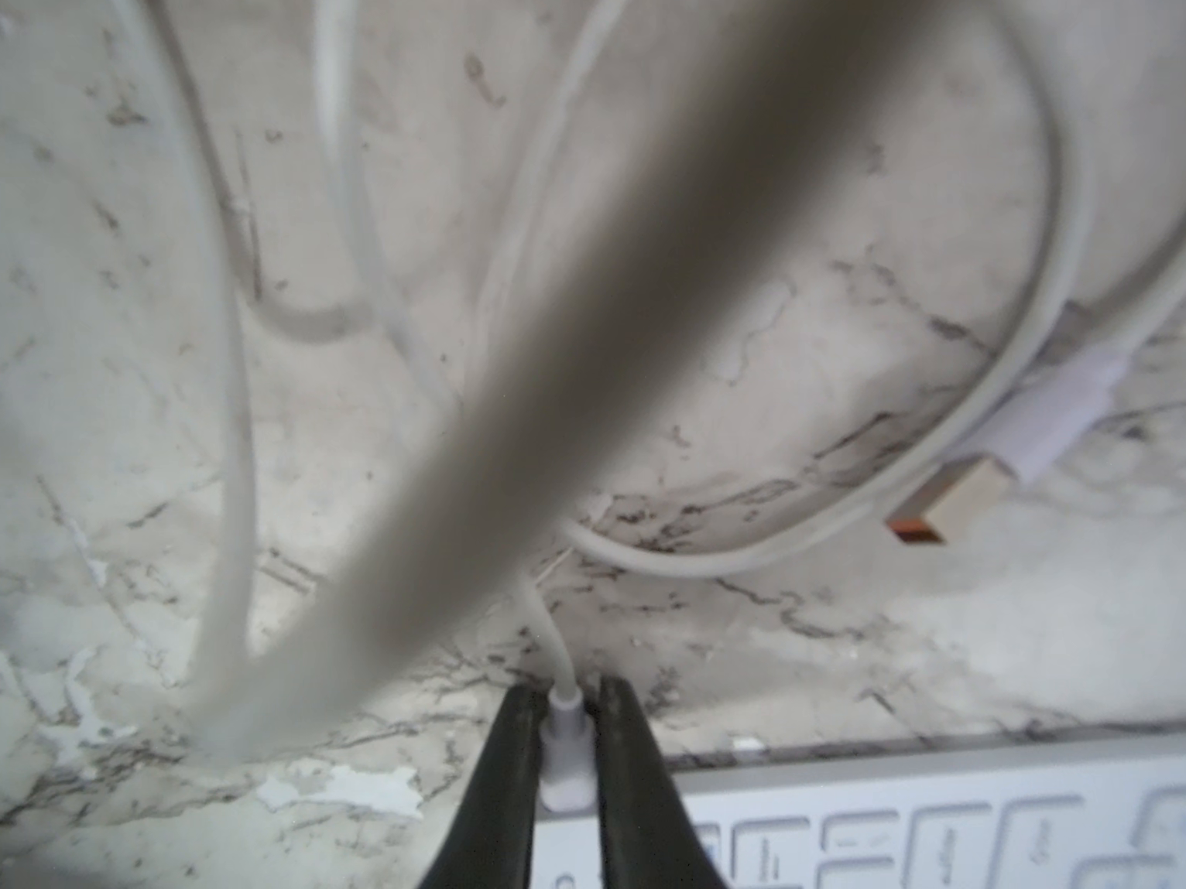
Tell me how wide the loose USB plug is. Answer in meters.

0.012 m

